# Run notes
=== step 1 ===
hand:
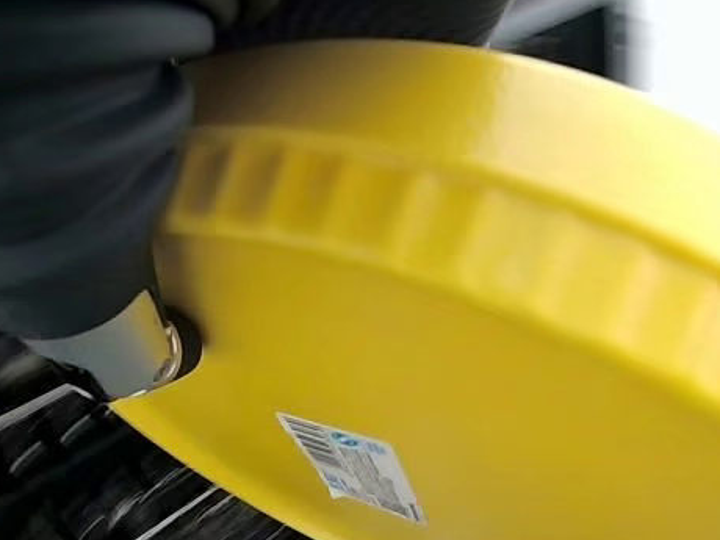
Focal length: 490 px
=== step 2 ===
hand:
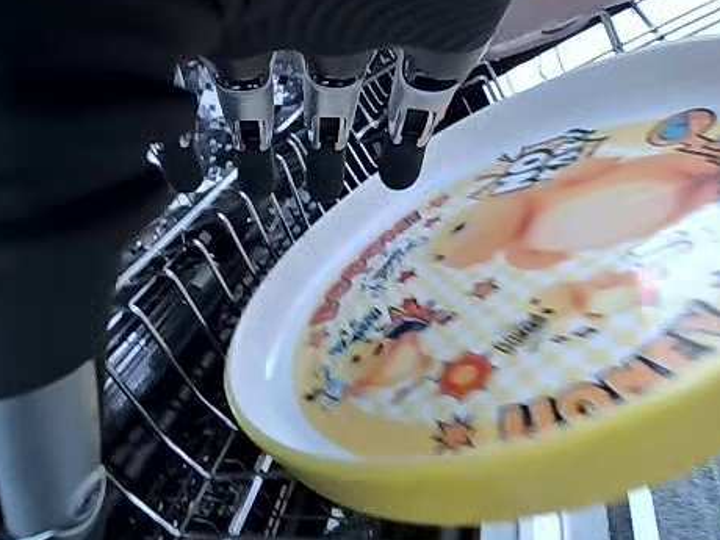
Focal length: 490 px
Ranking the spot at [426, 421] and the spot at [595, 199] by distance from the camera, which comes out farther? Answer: the spot at [595, 199]
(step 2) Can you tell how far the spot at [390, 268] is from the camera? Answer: 8.6 in
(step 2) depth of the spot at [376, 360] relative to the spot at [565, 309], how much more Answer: 1.1 in
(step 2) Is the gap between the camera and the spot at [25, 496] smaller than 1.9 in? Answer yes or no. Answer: no
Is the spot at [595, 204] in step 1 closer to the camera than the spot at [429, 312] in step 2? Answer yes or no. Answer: yes
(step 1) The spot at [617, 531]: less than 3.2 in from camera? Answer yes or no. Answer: no
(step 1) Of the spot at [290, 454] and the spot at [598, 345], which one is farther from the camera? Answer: the spot at [290, 454]
